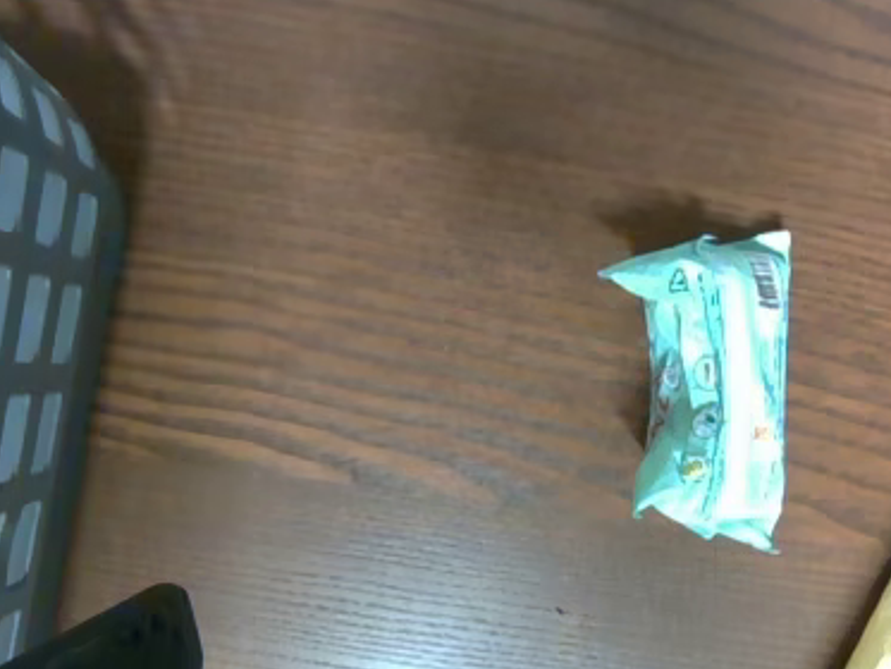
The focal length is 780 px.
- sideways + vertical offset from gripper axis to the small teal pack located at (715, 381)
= right by 0.055 metres, then down by 0.059 metres
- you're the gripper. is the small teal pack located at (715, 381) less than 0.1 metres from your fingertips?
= no
